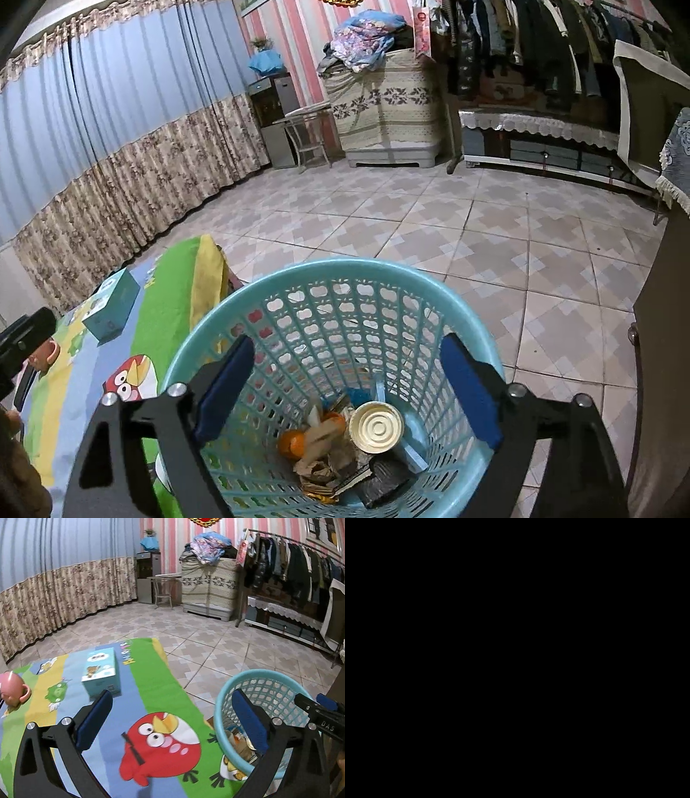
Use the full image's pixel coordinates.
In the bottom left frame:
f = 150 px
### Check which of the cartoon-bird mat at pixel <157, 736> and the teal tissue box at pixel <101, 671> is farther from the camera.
the teal tissue box

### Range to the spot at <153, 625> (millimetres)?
roughly 1799 millimetres

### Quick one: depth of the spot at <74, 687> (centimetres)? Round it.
roughly 28 centimetres

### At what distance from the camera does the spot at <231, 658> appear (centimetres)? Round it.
roughly 121 centimetres

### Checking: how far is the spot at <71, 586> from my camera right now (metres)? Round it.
roughly 1.69 metres

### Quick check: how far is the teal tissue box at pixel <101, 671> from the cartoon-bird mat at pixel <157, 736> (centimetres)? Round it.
roughly 16 centimetres

